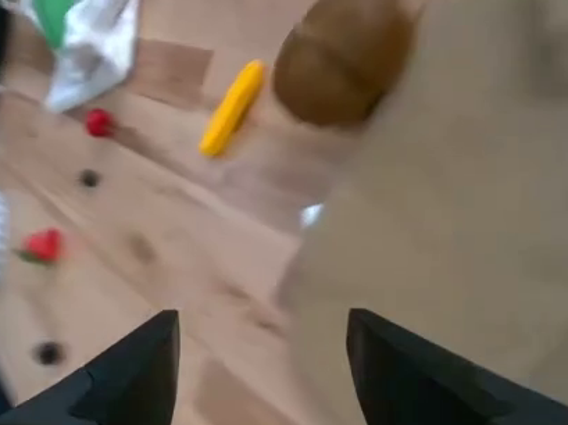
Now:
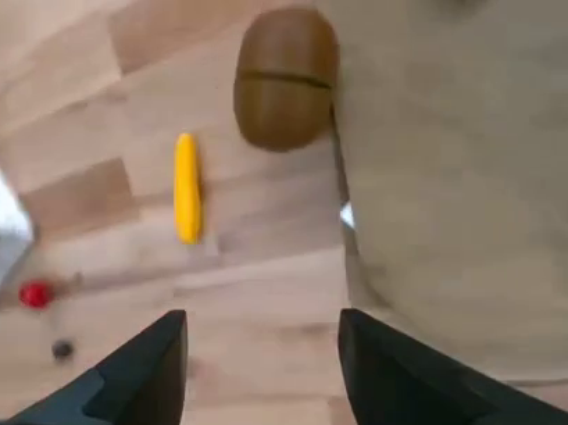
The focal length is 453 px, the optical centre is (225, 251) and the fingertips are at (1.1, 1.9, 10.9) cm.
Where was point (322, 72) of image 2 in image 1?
[371, 69]
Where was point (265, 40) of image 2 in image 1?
[336, 5]
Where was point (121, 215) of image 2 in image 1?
[183, 102]
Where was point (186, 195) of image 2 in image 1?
[224, 113]
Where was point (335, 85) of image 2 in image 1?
[389, 92]
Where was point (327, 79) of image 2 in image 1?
[374, 80]
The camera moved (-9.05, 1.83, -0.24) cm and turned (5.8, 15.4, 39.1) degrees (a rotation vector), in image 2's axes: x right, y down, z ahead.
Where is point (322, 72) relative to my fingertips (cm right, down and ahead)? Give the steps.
Same point in image 1: (371, 69)
Lens distortion: small
Without the rotation = (371, 69) rotated by (-5.8, -15.4, -39.1) degrees = (127, 110)
Parallax in x = 127 − 322 = -195 px
Pixels from centre = 127 − 225 = -98 px
Depth = (focal length × move right − pixels from centre × move ahead) / parallax = (453 × (-9.05) − (-98) × (-0.24)) / (-195) = (-4099.65 − 23.52) / (-195) = -4123.17 / (-195) = 21.1 cm
Right of the camera = (x − centre x) × depth / focal length = (322 − 225) × 21.1 / 453 = 4.5 cm
Down from the camera = (y − centre y) × depth / focal length = (72 − 251) × 21.1 / 453 = -8.3 cm
Offset = (right, down, depth) − fingertips = (4.5, -8.3, 21.1) − (1.1, 1.9, 10.9) = (3.4, -10.2, 10.2) cm
If I closed now, would that point be between the fingertips? no
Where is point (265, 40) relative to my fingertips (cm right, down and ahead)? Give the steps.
Same point in image 1: (336, 5)
Lens distortion: small
Without the rotation = (336, 5) rotated by (-5.8, -15.4, -39.1) degrees = (60, 80)
Parallax in x = 60 − 265 = -205 px
Pixels from centre = 60 − 225 = -165 px
Depth = (focal length × move right − pixels from centre × move ahead) / parallax = (453 × (-9.05) − (-165) × (-0.24)) / (-205) = (-4099.65 − 39.6) / (-205) = -4139.25 / (-205) = 20.2 cm
Right of the camera = (x − centre x) × depth / focal length = (265 − 225) × 20.2 / 453 = 1.8 cm
Down from the camera = (y − centre y) × depth / focal length = (40 − 251) × 20.2 / 453 = -9.4 cm
Offset = (right, down, depth) − fingertips = (1.8, -9.4, 20.2) − (1.1, 1.9, 10.9) = (0.7, -11.3, 9.3) cm
If I closed now, would that point be between the fingertips? no
